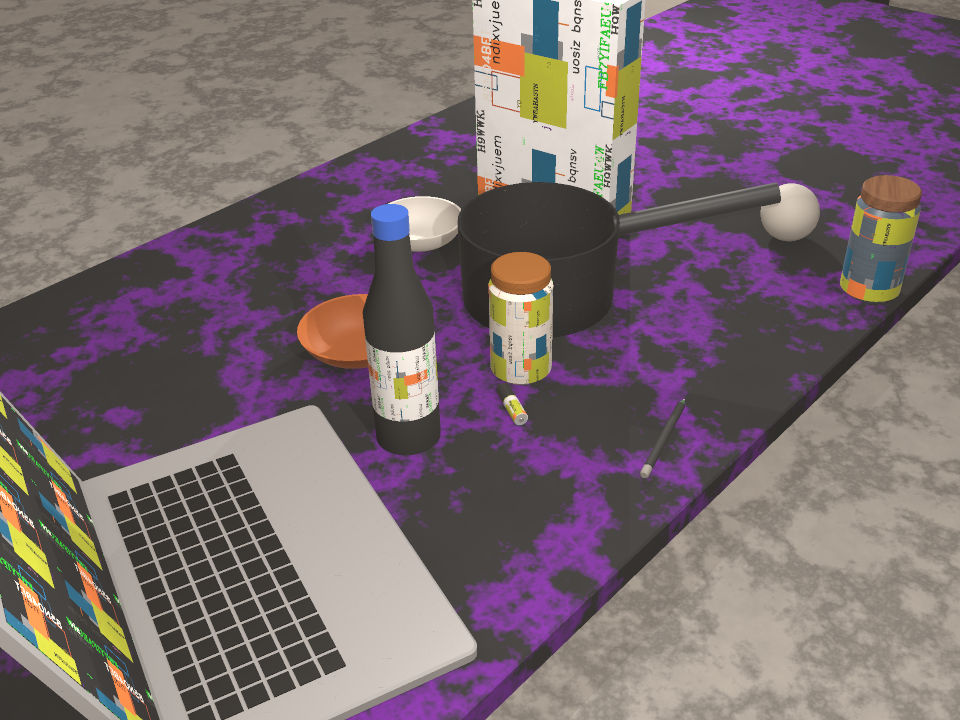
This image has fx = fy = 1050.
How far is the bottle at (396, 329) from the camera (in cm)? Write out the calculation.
True size ≈ 5.7 cm
Endpoints: (365, 331), (433, 327)
Size in pixels = √((433 - 365)² + (331 - 327)²) = 68 px
Depth = focal length × true size / size in pixels = 1050 × 5.7 / 68 = 88.0 cm
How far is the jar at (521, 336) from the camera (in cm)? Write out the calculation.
True size ≈ 12.8 cm
Endpoints: (521, 252), (521, 384)
Size in pixels = 384 - 252 = 132 px
Depth = focal length × true size / size in pixels = 1050 × 12.8 / 132 = 101.8 cm
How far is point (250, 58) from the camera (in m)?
3.733
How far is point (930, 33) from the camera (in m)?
1.786
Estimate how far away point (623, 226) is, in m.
1.101
